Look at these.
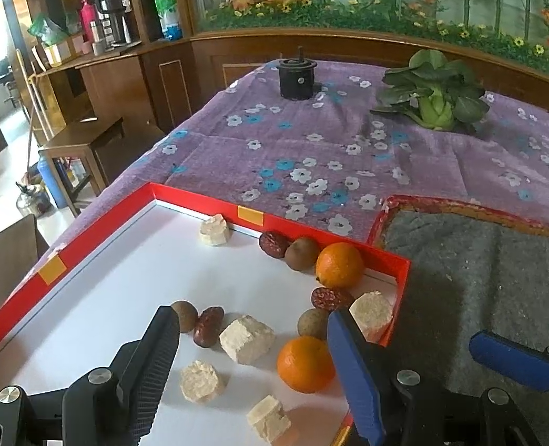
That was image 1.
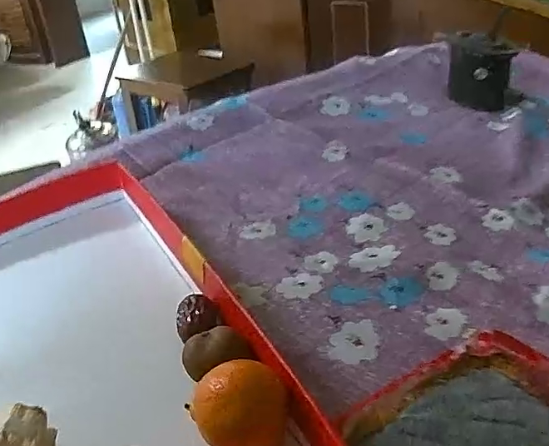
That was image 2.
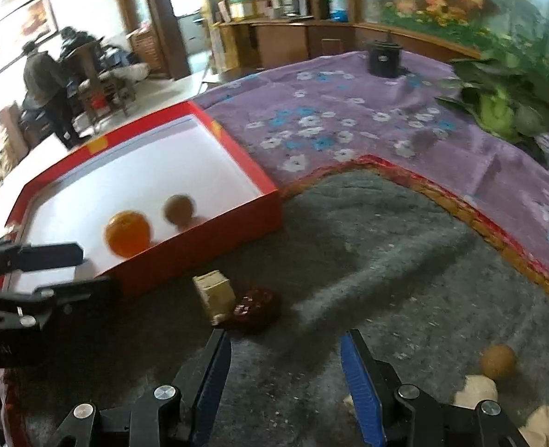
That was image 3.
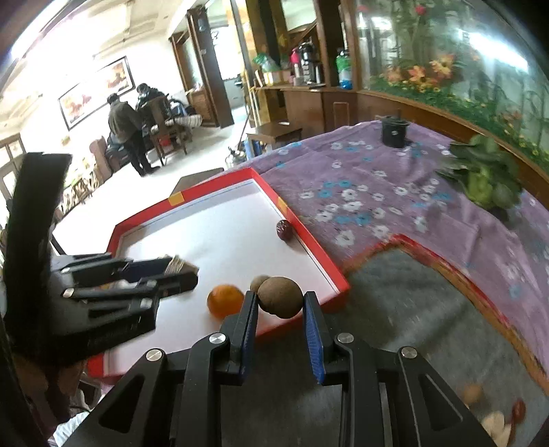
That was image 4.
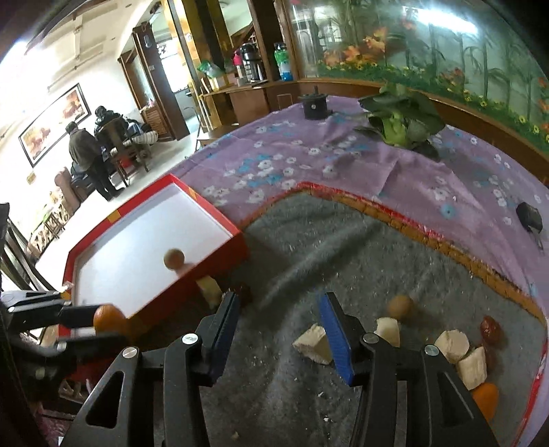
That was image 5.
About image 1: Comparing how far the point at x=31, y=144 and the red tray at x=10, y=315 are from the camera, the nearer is the red tray at x=10, y=315.
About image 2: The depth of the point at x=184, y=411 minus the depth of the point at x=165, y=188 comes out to -0.155 m.
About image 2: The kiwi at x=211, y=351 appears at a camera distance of 0.190 m.
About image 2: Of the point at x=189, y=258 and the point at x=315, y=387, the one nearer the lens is the point at x=315, y=387.
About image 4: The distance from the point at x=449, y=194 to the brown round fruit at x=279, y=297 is 0.341 m.
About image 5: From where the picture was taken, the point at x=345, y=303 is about 0.161 m away.
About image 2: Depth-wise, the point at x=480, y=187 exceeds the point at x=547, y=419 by 0.155 m.
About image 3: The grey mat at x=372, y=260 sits 0.166 m from the camera.
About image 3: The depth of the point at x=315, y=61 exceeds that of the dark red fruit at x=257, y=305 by 0.336 m.
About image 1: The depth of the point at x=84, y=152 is 1.156 m.
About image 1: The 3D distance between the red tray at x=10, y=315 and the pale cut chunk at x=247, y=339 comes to 0.210 m.
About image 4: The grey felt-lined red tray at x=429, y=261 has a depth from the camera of 0.182 m.
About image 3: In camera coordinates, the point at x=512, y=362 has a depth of 0.092 m.
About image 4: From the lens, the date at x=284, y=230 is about 0.231 m away.
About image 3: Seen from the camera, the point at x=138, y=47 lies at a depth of 3.345 m.
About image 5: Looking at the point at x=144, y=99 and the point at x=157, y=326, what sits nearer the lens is the point at x=157, y=326.
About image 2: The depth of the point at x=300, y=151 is 0.375 m.
